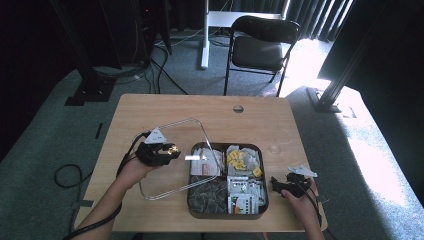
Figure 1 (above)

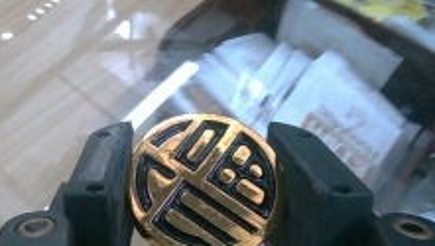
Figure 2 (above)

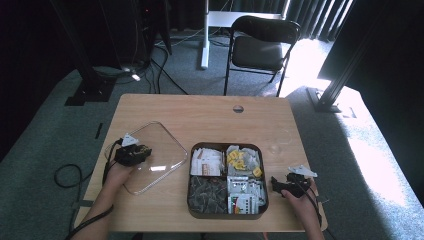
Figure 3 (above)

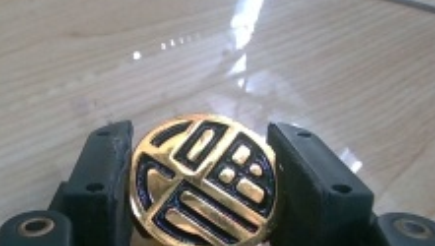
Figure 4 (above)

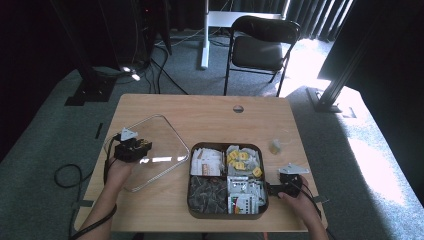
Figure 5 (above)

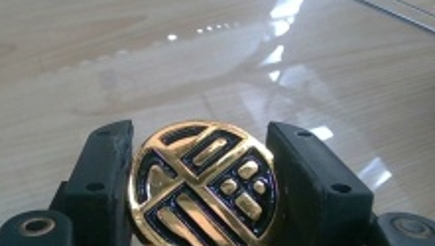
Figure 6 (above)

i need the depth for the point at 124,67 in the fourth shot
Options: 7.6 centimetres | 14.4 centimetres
14.4 centimetres
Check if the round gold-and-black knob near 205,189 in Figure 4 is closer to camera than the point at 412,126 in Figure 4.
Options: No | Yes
Yes
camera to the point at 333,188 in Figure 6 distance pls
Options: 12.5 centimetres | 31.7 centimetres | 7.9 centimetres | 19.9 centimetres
7.9 centimetres
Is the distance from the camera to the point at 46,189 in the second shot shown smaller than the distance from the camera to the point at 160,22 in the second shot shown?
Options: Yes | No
Yes
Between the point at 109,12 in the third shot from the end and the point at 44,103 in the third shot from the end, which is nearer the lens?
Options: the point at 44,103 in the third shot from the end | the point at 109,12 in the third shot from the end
the point at 44,103 in the third shot from the end
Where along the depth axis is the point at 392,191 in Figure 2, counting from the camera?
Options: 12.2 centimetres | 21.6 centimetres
21.6 centimetres
